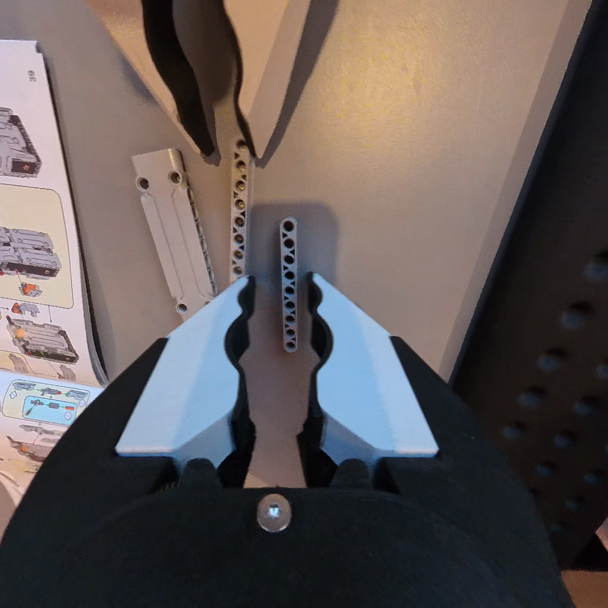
The point at x=59, y=400 is at a depth of 19 cm.
Between the point at x=483, y=81 and the point at x=370, y=424, the lens is nearest to the point at x=370, y=424.
Of the two, the point at x=491, y=329 and the point at x=201, y=347, the one nearest the camera is the point at x=201, y=347.
The depth of the point at x=274, y=443 minus the depth of the point at x=235, y=437 comes out to 13 cm.
